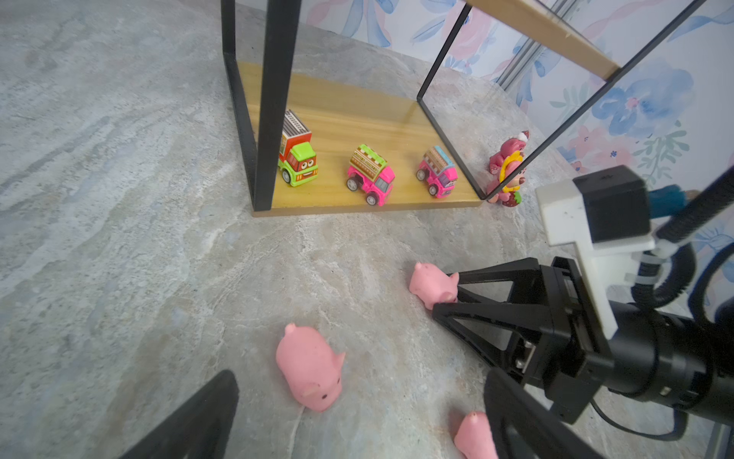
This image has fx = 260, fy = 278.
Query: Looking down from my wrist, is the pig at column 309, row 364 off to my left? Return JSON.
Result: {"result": true}
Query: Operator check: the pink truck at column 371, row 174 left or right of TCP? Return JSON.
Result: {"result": "right"}
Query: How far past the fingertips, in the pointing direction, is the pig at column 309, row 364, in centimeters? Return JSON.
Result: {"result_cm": 4.0}
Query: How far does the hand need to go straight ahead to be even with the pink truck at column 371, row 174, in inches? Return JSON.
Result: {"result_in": 6.9}
